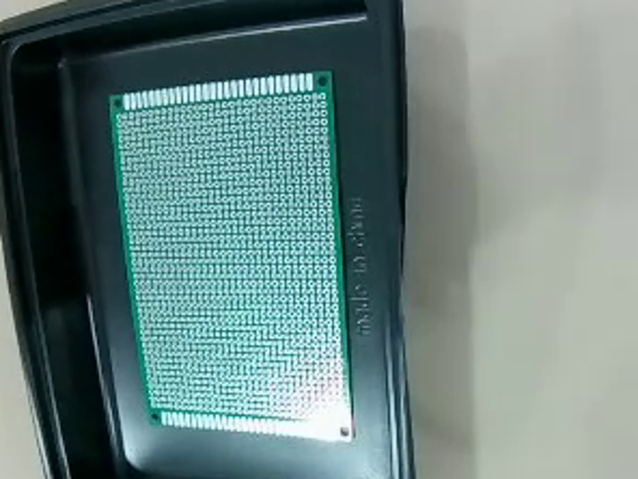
Which one would be bigger if you held them side by side, the tray at <31, 352> or the board at <238, 253>?
Answer:
The tray.
Toward the tray at <31, 352> in the image: is the board at <238, 253> moved up or down?
Answer:
Down.
Toward the tray at <31, 352>: must the board at <238, 253> shift left or right in the frame?
Answer:
Left.
